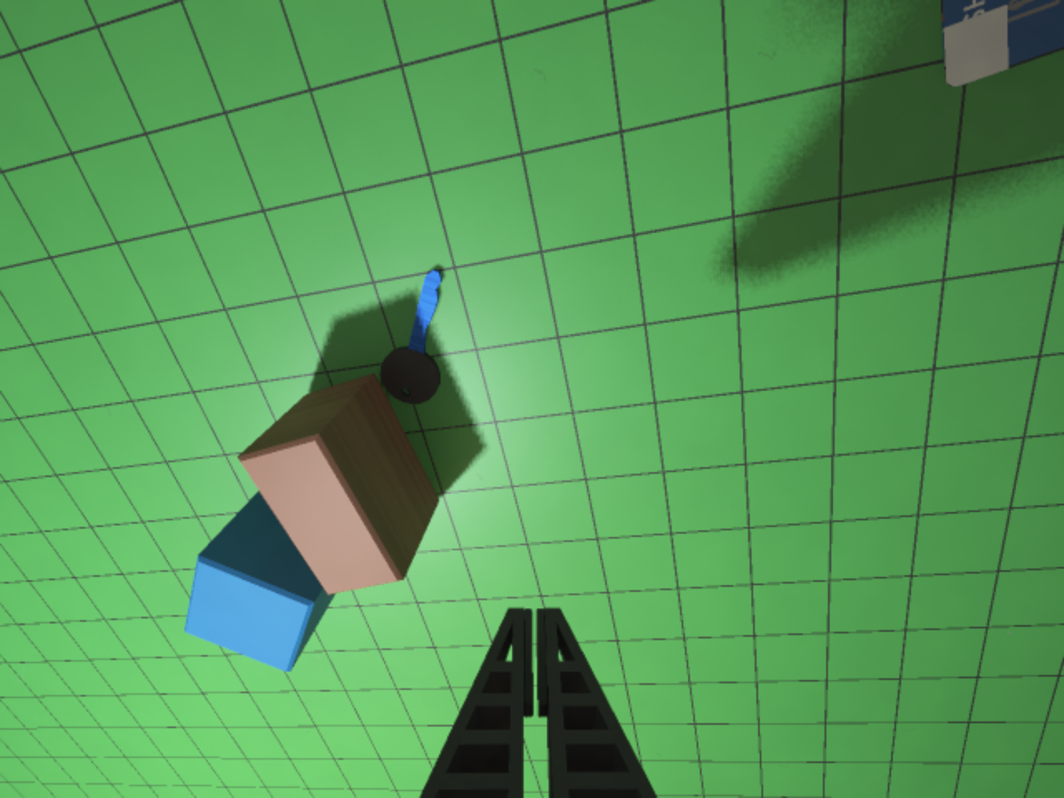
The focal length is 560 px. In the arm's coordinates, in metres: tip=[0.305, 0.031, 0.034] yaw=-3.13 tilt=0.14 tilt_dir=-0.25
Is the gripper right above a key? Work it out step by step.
Key: at (414, 356)
Where the gripper would land: (563, 429)
Gap right in the image ≈ -0.057 m
Gap up in the image ≈ 0.029 m
Image right, in the arm's axes = (cos(yaw), sin(yaw)) = (cos(-3.13), sin(-3.13)) = (-1.000, -0.012)
Image up, in the arm's axes = (-sin(yaw), cos(yaw)) = (0.012, -1.000)
Move = gap right × image right + gap up × image up = -0.057 × (-1.000, -0.012) + 0.029 × (0.012, -1.000) = (0.057, -0.028) m
New position = tip + move = (0.305, 0.031) + (0.057, -0.028) = (0.362, 0.003) m
Length of the move = √(0.057² + (-0.028)²) = 0.064 m
Lined up (within 0.02 m)? 0.064 ≥ 0.02, so no
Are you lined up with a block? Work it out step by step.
Block: at (344, 484)
Where the gripper would land: (563, 429)
Gap right in the image ≈ -0.068 m
Gap up in the image ≈ 0.002 m
Image right, in the arm's axes = (cos(yaw), sin(yaw)) = (cos(-3.13), sin(-3.13)) = (-1.000, -0.012)
Image up, in the arm's axes = (-sin(yaw), cos(yaw)) = (0.012, -1.000)
Move = gap right × image right + gap up × image up = -0.068 × (-1.000, -0.012) + 0.002 × (0.012, -1.000) = (0.068, -0.001) m
New position = tip + move = (0.305, 0.031) + (0.068, -0.001) = (0.373, 0.030) m
Length of the move = √(0.068² + (-0.001)²) = 0.068 m
Lined up (within 0.02 m)? 0.068 ≥ 0.02, so no
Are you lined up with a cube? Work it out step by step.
Cube: at (256, 591)
Where the gripper would land: (563, 429)
Gap right in the image ≈ -0.113 m
Gap up in the image ≈ -0.054 m
Image right, in the arm's axes = (cos(yaw), sin(yaw)) = (cos(-3.13), sin(-3.13)) = (-1.000, -0.012)
Image up, in the arm's axes = (-sin(yaw), cos(yaw)) = (0.012, -1.000)
Move = gap right × image right + gap up × image up = -0.113 × (-1.000, -0.012) + (-0.054) × (0.012, -1.000) = (0.112, 0.055) m
New position = tip + move = (0.305, 0.031) + (0.112, 0.055) = (0.417, 0.086) m
Length of the move = √(0.112² + 0.055²) = 0.125 m
Lined up (within 0.02 m)? 0.125 ≥ 0.02, so no
